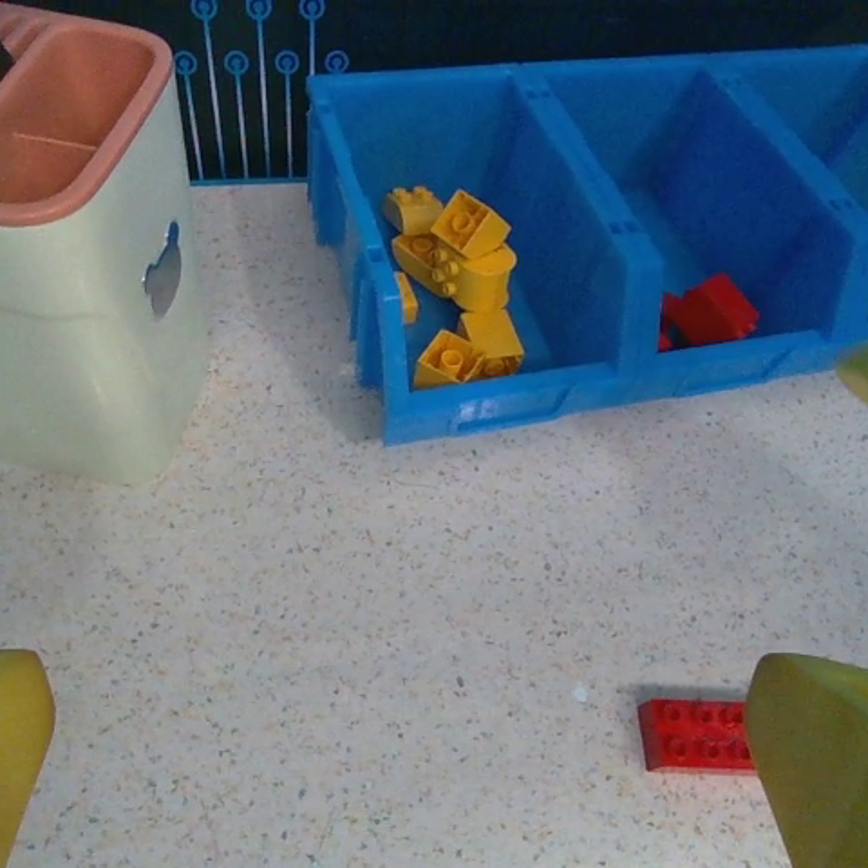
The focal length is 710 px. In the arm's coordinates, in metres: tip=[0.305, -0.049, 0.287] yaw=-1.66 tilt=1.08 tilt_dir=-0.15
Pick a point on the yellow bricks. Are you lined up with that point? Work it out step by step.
Yellow bricks: at (454, 290)
Going straight down, the gripper lands at: (328, 851)
Error right in the image ≈ 0.063 m
Error up in the image ≈ 0.317 m
Image right, in the arm's axes = (cos(yaw), sin(yaw)) = (cos(-1.66), sin(-1.66)) = (-0.089, -0.996)
Image up, in the arm's axes = (-sin(yaw), cos(yaw)) = (0.996, -0.089)
Move = error right × image right + error up × image up = 0.063 × (-0.089, -0.996) + 0.317 × (0.996, -0.089) = (0.310, -0.091) m
New position = tip + move = (0.305, -0.049) + (0.310, -0.091) = (0.615, -0.140) m
Distance to move = √(0.310² + (-0.091)²) = 0.323 m
Lined up (within 0.02 m)? 0.323 ≥ 0.02, so no
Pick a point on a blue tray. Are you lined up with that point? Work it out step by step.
Blue tray: at (566, 393)
Going straight down, the gripper lands at: (328, 851)
Error right in the image ≈ 0.125 m
Error up in the image ≈ 0.232 m
Image right, in the arm's axes = (cos(yaw), sin(yaw)) = (cos(-1.66), sin(-1.66)) = (-0.089, -0.996)
Image up, in the arm's axes = (-sin(yaw), cos(yaw)) = (0.996, -0.089)
Move = error right × image right + error up × image up = 0.125 × (-0.089, -0.996) + 0.232 × (0.996, -0.089) = (0.220, -0.145) m
New position = tip + move = (0.305, -0.049) + (0.220, -0.145) = (0.525, -0.194) m
Distance to move = √(0.220² + (-0.145)²) = 0.263 m
Lined up (within 0.02 m)? 0.263 ≥ 0.02, so no
